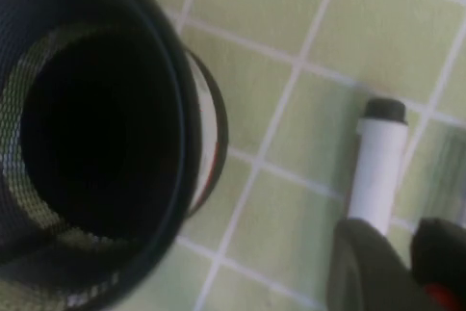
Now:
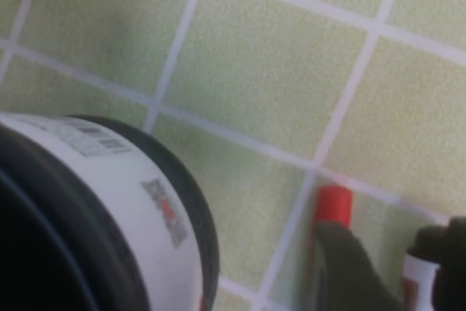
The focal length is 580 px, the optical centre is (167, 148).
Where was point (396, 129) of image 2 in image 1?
[357, 31]
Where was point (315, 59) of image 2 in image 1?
out of view
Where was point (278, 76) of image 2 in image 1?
out of view
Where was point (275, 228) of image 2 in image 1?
[270, 107]
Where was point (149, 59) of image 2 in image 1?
out of view
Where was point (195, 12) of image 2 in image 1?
out of view
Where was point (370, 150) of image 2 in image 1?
[339, 48]
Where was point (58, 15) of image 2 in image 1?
out of view
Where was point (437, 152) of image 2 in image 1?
[387, 48]
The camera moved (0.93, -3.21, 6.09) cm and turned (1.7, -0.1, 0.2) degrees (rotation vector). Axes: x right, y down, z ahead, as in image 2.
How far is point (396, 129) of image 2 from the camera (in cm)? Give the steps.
In image 1: (357, 31)
Lens distortion: small
Corrected for the turn = (357, 31) rotated by (-1.7, 0.1, -0.2) degrees = (357, 48)
Shift in y = 48 - 129 = -81 px
Pixels from centre = 48 - 148 = -100 px
Depth = (focal length × move down - pixels from centre × move ahead) / shift = (580 × (-3.21) - (-100) × 6.09) / (-81) = (-1861.8 - (-609)) / (-81) = -1252.8 / (-81) = 15.5 cm
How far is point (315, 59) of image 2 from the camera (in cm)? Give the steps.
In image 1: out of view, so can't triangulate
Estimated depth ≈ 16.1 cm
